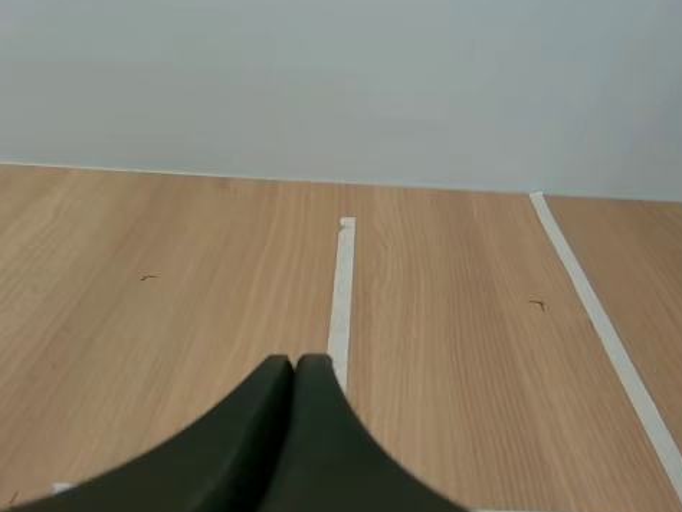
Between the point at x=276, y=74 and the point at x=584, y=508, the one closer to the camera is the point at x=584, y=508.
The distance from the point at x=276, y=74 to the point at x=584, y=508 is 14.0 in.
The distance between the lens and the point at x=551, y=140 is 18.1 in.
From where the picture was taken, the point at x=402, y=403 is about 11.6 in away.
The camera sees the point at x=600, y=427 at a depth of 11.2 in.
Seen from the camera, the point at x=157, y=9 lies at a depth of 16.2 in.
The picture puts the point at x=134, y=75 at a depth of 17.5 in.
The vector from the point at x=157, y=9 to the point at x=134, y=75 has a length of 2.3 in.
